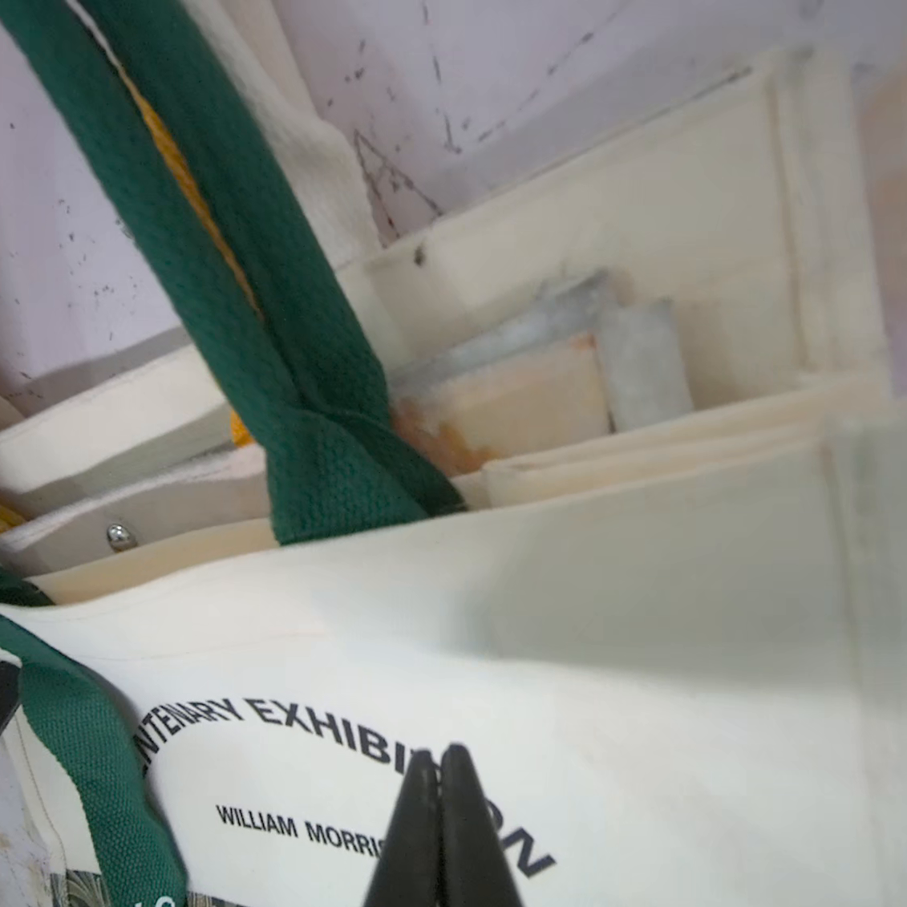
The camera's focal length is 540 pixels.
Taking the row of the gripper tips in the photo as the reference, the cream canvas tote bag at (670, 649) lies above it.
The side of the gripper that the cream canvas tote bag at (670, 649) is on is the right.
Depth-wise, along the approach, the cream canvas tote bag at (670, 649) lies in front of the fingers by 0.009 m.
